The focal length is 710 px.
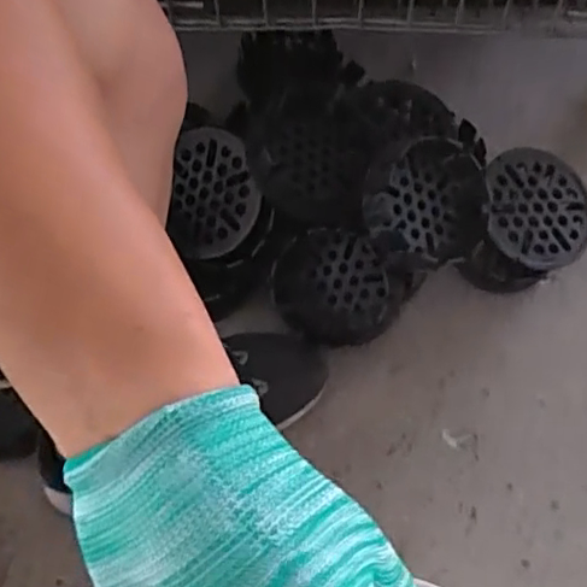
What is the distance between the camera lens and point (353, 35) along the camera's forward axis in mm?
842

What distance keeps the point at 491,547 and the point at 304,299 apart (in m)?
0.301

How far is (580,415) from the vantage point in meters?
0.718

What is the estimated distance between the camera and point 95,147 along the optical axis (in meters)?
0.240

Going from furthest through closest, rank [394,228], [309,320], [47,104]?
[309,320] → [394,228] → [47,104]

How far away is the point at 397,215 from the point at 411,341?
0.144 metres

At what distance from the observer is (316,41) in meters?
0.847

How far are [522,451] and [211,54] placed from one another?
566mm

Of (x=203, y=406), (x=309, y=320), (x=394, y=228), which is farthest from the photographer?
(x=309, y=320)

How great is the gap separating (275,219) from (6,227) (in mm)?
497

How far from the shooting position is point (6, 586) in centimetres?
69.5

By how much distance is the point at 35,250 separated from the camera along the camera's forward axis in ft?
0.737

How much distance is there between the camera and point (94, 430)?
22.3cm

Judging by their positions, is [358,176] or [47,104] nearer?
[47,104]

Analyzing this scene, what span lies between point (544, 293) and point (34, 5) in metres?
0.635

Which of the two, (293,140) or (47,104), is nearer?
(47,104)

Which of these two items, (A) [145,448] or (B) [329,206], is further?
(B) [329,206]

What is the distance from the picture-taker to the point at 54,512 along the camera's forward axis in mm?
728

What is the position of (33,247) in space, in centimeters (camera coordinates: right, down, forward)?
(-8.1, -1.4, 22.4)

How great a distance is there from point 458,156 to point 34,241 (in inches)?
21.43

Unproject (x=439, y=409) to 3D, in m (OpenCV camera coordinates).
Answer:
(0.149, 0.118, 0.723)

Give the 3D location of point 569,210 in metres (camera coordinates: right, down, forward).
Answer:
(0.297, -0.089, 0.749)

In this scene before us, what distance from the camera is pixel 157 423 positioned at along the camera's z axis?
0.689 ft
